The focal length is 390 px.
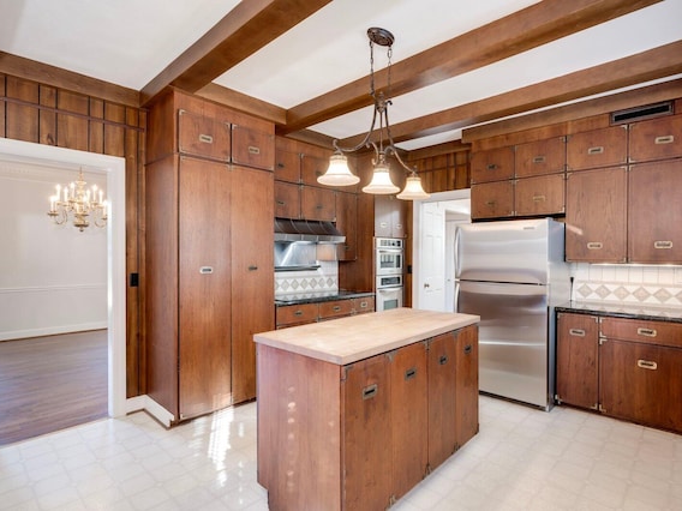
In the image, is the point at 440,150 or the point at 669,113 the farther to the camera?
the point at 440,150

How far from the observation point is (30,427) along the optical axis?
3141 mm

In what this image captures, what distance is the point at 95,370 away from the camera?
4.69m

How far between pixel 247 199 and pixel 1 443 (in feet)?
8.55

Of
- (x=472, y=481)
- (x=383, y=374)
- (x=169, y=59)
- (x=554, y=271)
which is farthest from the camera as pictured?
(x=554, y=271)

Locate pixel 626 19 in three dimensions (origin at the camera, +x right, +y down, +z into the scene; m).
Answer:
(1.68, -1.39, 2.26)

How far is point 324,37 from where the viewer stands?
97.5 inches

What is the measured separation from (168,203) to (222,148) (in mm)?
671

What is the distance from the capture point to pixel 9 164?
6.01 metres

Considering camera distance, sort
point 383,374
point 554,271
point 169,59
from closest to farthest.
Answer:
point 383,374 → point 169,59 → point 554,271

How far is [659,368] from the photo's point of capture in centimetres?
305

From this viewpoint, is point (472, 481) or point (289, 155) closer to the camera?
point (472, 481)

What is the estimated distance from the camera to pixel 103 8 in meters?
2.25

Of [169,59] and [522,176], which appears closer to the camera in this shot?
[169,59]

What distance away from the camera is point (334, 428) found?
1.79m

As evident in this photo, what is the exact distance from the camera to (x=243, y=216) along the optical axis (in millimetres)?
3580

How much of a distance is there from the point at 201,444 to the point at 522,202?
367 centimetres

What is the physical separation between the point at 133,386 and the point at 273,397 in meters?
2.04

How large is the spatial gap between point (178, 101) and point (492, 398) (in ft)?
12.8

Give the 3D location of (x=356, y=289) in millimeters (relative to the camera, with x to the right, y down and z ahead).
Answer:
(198, 448, 5080)

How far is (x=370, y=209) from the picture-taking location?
4925mm

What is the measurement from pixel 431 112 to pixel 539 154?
117 centimetres

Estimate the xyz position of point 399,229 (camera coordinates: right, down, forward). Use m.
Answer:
(0.79, -0.35, 5.22)
